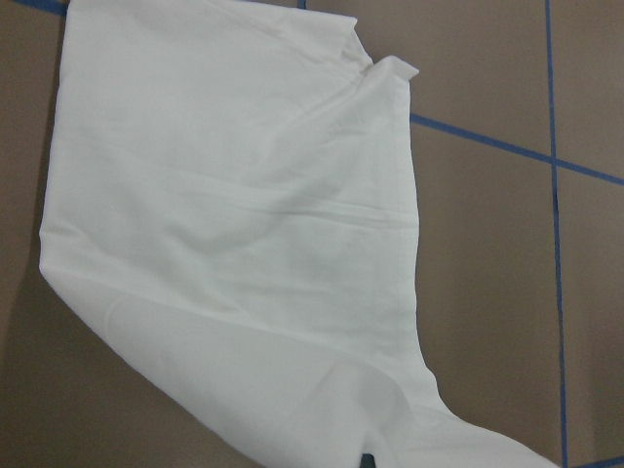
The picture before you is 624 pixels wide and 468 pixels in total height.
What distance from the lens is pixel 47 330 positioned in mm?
303

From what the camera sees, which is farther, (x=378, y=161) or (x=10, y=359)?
(x=378, y=161)

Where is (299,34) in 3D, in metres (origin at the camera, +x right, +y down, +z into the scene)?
(-0.013, -0.201, 0.450)

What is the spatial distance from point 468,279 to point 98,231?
15.24 inches

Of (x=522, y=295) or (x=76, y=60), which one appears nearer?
(x=76, y=60)

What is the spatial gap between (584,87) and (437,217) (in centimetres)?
38.0

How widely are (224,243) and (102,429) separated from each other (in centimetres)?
16.1

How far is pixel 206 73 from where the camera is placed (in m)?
0.401

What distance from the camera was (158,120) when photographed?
0.367 metres

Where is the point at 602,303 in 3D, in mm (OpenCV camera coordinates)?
(405, 94, 633)

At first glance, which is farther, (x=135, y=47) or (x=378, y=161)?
(x=378, y=161)

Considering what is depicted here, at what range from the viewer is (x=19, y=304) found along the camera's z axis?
0.298 metres

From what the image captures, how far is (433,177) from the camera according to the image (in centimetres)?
51.7

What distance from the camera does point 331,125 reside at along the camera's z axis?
0.453 m

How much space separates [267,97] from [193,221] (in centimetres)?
14.5

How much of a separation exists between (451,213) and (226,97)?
28.1cm

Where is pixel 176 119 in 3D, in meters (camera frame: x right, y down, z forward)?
(-0.112, -0.097, 0.377)

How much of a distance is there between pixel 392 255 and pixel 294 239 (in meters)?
0.109

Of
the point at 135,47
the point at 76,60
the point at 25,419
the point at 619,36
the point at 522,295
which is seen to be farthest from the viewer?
the point at 619,36

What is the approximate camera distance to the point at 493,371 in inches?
20.35

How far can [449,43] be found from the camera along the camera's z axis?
0.559 meters

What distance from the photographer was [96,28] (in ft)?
1.165

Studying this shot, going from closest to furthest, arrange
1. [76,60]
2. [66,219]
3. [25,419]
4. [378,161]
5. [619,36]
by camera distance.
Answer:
1. [25,419]
2. [66,219]
3. [76,60]
4. [378,161]
5. [619,36]
